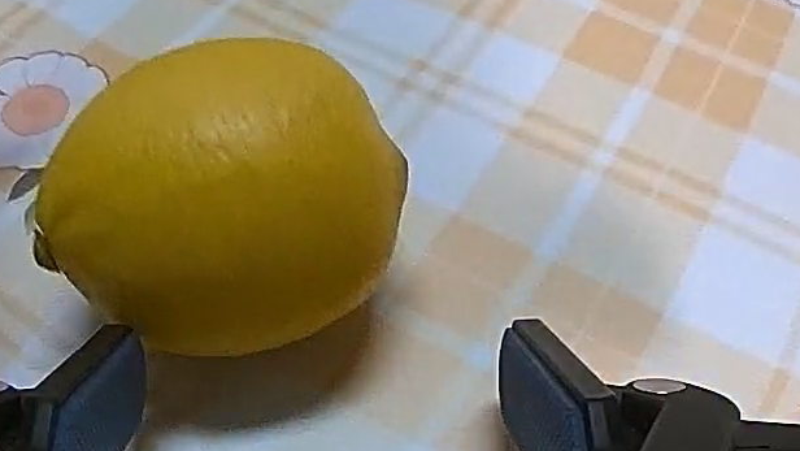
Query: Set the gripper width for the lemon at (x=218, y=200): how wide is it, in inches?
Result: 2
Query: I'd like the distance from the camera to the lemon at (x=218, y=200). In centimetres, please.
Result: 13
